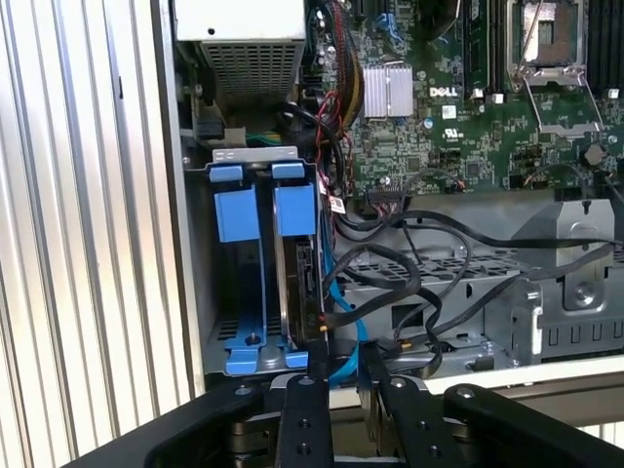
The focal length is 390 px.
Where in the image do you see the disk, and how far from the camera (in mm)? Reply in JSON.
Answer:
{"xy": [304, 278], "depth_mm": 216}

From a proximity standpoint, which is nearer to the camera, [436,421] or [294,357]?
[436,421]

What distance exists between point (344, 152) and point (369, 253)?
0.317ft

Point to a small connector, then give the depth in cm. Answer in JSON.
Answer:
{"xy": [322, 327], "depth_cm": 21.4}

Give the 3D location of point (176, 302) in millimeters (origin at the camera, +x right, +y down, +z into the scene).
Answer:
(-121, 57, 348)

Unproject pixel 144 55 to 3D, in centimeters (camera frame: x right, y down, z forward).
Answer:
(-14.3, -15.8, 32.8)

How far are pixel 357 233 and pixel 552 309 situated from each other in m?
0.17

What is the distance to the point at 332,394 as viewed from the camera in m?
0.21

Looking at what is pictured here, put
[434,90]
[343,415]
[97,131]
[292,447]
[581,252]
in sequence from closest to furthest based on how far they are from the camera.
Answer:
1. [292,447]
2. [343,415]
3. [581,252]
4. [97,131]
5. [434,90]

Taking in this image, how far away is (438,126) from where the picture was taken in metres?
0.35

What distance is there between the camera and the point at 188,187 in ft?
0.64

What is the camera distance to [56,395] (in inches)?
13.27

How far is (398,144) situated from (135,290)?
0.27 meters

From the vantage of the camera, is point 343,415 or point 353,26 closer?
point 343,415

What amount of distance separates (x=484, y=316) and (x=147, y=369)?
29.0 centimetres

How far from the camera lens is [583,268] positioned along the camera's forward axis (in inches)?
11.92

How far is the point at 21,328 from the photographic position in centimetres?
32.9

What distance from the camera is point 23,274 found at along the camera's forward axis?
326 millimetres

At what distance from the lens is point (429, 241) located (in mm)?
376
